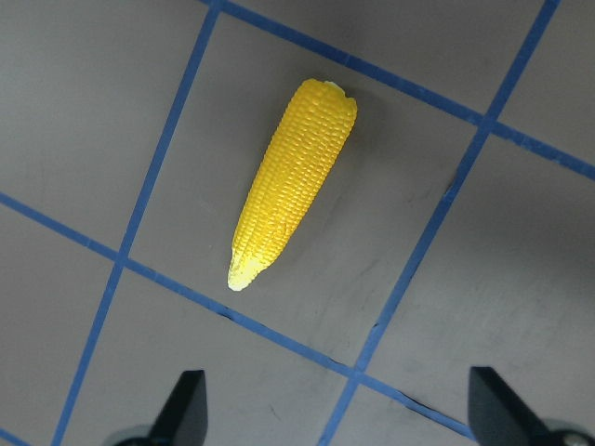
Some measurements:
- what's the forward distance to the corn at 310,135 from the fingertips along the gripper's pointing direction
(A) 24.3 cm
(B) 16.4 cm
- B
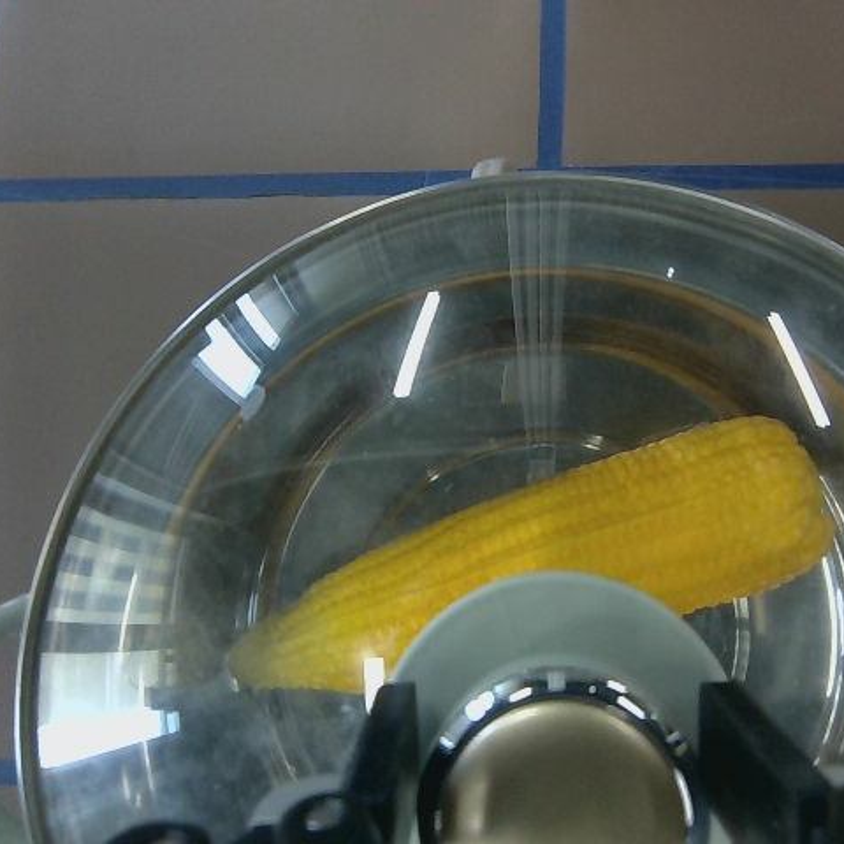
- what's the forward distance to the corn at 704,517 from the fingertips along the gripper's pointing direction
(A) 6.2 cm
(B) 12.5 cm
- A
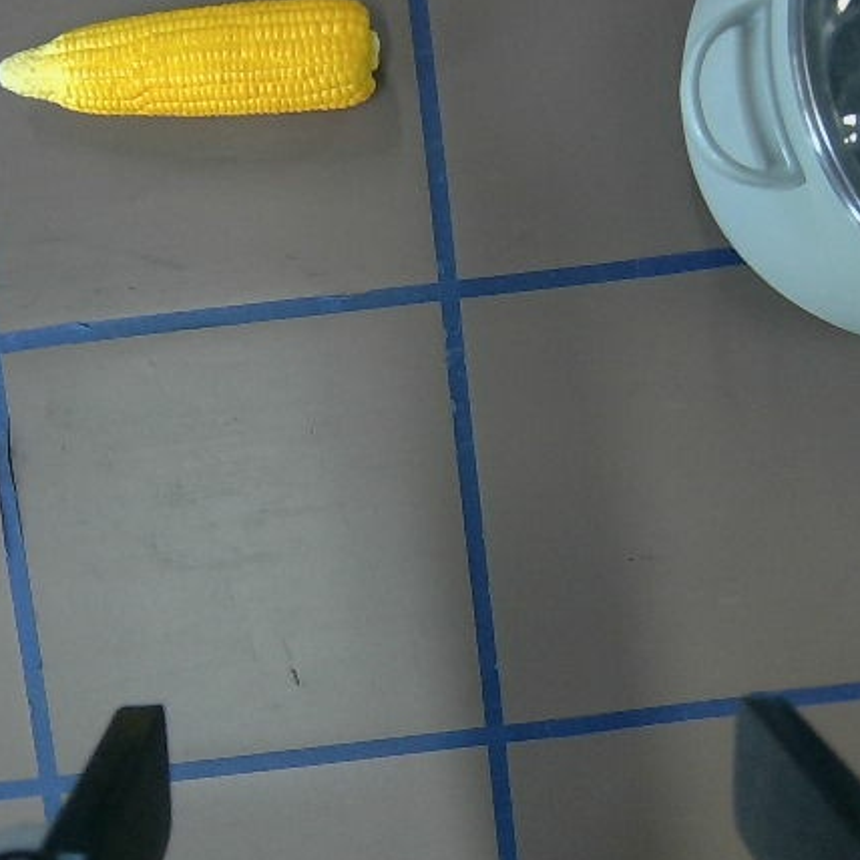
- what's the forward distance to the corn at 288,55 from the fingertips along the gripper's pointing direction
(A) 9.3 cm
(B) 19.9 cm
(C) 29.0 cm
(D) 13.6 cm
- C
